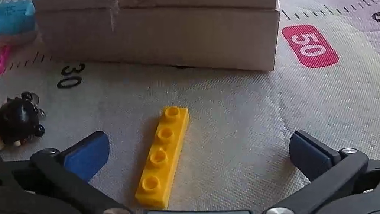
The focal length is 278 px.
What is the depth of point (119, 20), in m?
0.19
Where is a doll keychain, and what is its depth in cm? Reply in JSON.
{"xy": [7, 125], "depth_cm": 14.9}
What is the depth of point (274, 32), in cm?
17.3
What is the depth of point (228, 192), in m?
0.13
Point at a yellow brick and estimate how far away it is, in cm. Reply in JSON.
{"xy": [163, 157], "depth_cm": 14.3}
